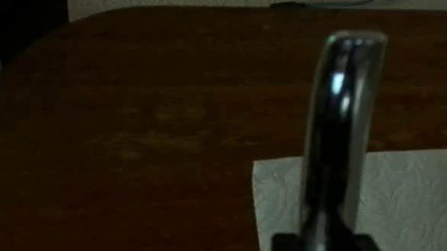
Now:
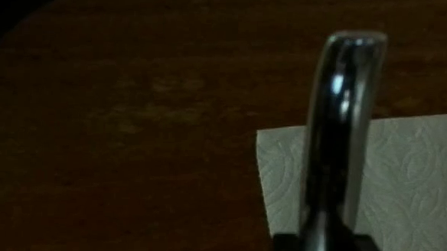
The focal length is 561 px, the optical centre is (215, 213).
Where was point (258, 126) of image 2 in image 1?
[255, 156]
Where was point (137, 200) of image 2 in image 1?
[135, 224]
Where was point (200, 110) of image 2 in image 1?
[200, 138]
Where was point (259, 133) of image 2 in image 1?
[256, 163]
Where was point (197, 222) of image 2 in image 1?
[193, 248]
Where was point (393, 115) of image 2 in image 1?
[387, 148]
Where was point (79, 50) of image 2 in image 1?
[86, 75]
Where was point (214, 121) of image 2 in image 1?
[213, 149]
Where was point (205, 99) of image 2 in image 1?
[205, 127]
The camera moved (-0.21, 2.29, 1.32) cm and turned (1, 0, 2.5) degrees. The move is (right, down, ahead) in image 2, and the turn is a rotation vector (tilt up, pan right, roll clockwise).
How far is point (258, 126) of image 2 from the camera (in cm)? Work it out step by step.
Match in image 1: (255, 156)
Lens distortion: small
With the camera's turn undone = (255, 156) rotated by (-1, 0, -2.5) degrees = (253, 164)
Shift in y = 164 - 126 = 38 px
Pixels from centre = 164 - 213 = -49 px
Depth = (focal length · move down - pixels from centre · move ahead) / shift = (561 · 2.29 - (-49) · 1.32) / 38 = (1284.69 - (-64.68)) / 38 = 1349.37 / 38 = 35.5 cm
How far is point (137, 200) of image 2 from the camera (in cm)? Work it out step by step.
Match in image 1: (135, 224)
Lens distortion: small
With the camera's turn undone = (135, 224) rotated by (-1, 0, -2.5) degrees = (136, 237)
Shift in y = 237 - 200 = 37 px
Pixels from centre = 237 - 213 = 24 px
Depth = (focal length · move down - pixels from centre · move ahead) / shift = (561 · 2.29 - 24 · 1.32) / 37 = (1284.69 - 31.68) / 37 = 1253.01 / 37 = 33.9 cm
